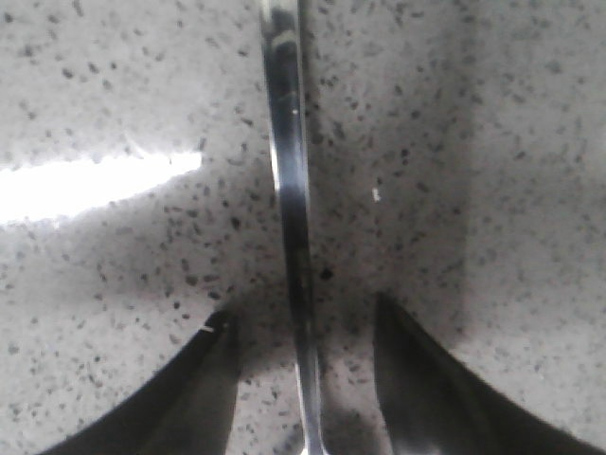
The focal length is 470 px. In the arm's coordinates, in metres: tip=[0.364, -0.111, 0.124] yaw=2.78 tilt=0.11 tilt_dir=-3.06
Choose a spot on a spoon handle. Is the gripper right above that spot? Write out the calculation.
Spoon handle: at (292, 218)
Going straight down, the gripper lands at: (308, 324)
Error right in the picture ≈ -0.004 m
Error up in the picture ≈ 0.031 m
Picture right, in the arm's axes = (cos(yaw), sin(yaw)) = (cos(2.78), sin(2.78)) = (-0.935, 0.354)
Picture up, in the arm's axes = (-sin(yaw), cos(yaw)) = (-0.354, -0.935)
Move = error right × picture right + error up × picture up = -0.004 × (-0.935, 0.354) + 0.031 × (-0.354, -0.935) = (-0.007, -0.030) m
Target = tip + move = (0.364, -0.111) + (-0.007, -0.030) = (0.357, -0.141) m
Length of the move = √((-0.007)² + (-0.030)²) = 0.031 m
Lined up (within 0.02 m)? 0.031 ≥ 0.02, so no
